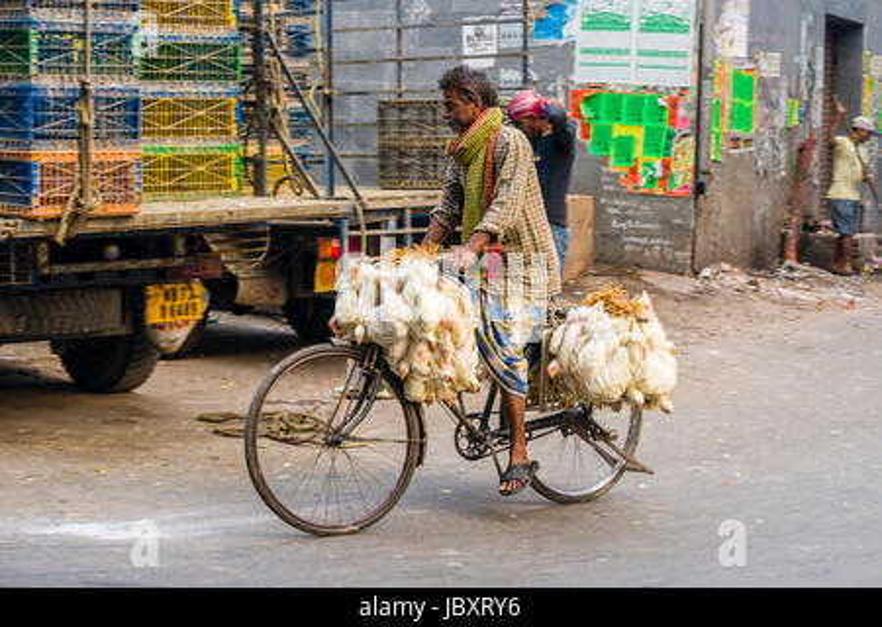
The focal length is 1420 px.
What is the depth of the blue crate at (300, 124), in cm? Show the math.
Endpoints: (296, 106), (302, 138)
Real size ≈ 26.9 cm
Apparent size = sqrt((302 - 296)^2 + (138 - 106)^2) = 33 px
Distance from the camera = focal length * real size / apparent size = 1420 * 26.9 / 33 = 1157.5 cm
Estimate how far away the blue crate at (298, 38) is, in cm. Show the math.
Endpoints: (299, 23), (299, 57)
Real size ≈ 26.2 cm
Apparent size = 57 - 23 = 34 px
Distance from the camera = focal length * real size / apparent size = 1420 * 26.2 / 34 = 1094.2 cm
